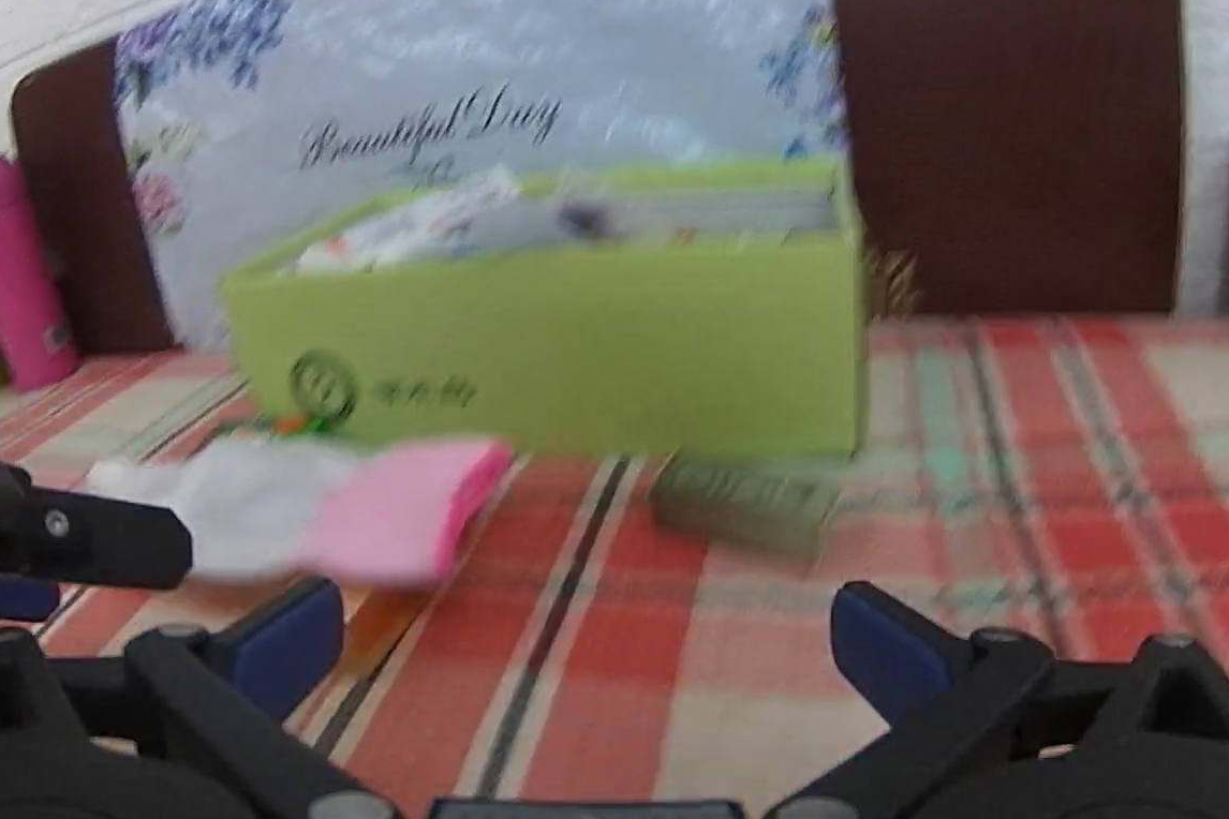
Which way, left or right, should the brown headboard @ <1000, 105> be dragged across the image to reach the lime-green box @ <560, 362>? Left
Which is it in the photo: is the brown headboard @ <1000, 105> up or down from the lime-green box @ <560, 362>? Up
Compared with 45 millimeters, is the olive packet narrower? Yes
